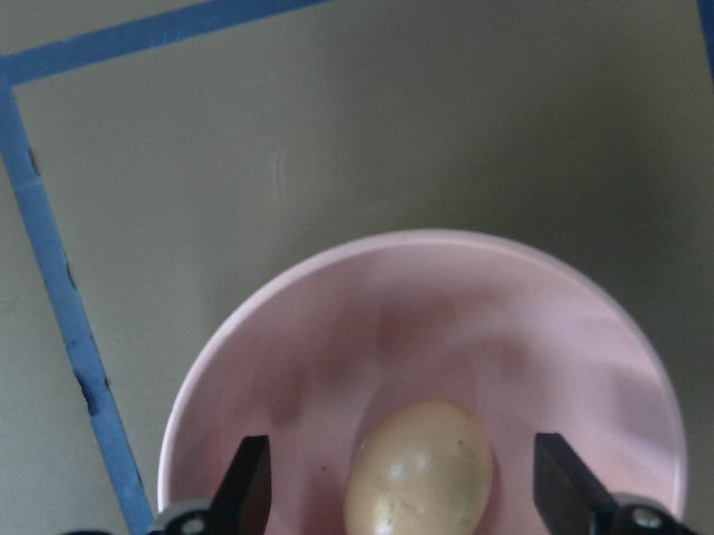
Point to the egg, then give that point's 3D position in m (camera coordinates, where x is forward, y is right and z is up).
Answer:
(422, 468), at (0.151, 0.018, -0.059)

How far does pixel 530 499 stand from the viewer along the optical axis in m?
0.170

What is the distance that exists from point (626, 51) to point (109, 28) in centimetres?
17.2

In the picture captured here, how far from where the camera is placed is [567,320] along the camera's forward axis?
0.466ft

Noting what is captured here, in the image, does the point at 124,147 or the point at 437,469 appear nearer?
the point at 437,469

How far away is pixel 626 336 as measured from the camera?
5.15 inches

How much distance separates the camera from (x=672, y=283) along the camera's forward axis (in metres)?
0.185

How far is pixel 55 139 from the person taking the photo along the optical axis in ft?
0.557

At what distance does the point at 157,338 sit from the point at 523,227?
13.2 cm

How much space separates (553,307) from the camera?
14.1 cm

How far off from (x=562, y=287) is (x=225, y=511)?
9.6cm

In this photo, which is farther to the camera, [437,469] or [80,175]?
[80,175]

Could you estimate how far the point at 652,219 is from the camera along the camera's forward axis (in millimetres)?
182

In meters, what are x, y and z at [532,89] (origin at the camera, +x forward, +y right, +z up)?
(0.175, 0.058, 0.060)

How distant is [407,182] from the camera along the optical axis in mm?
176

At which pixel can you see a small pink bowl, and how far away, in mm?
(280,333), 146 mm

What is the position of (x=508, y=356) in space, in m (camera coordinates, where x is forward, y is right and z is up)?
(0.169, 0.048, -0.029)

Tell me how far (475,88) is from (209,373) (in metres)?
0.125

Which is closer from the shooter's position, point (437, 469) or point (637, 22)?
point (437, 469)
